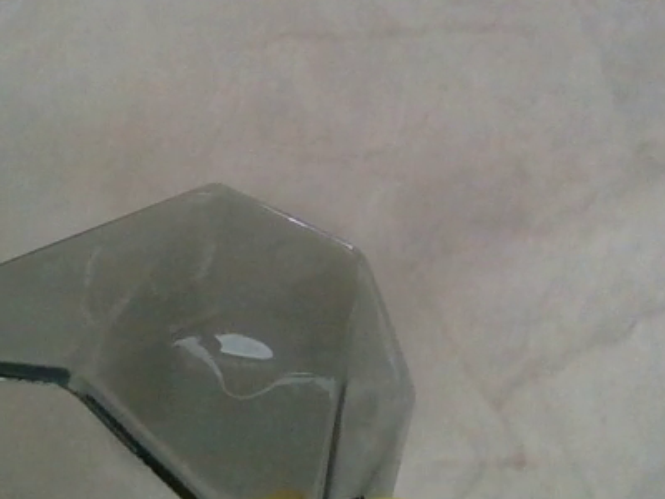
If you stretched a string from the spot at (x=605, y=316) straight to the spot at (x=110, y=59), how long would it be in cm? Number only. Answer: 14.9
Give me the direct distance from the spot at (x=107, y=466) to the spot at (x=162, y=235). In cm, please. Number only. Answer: 7.5
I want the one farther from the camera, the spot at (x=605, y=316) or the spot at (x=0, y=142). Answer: spot at (x=0, y=142)
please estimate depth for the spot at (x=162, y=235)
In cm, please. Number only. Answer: 16.2
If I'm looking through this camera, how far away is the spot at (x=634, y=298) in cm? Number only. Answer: 16.2
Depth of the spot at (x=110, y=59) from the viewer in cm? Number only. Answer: 18.3
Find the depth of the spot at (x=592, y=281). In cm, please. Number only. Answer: 16.3
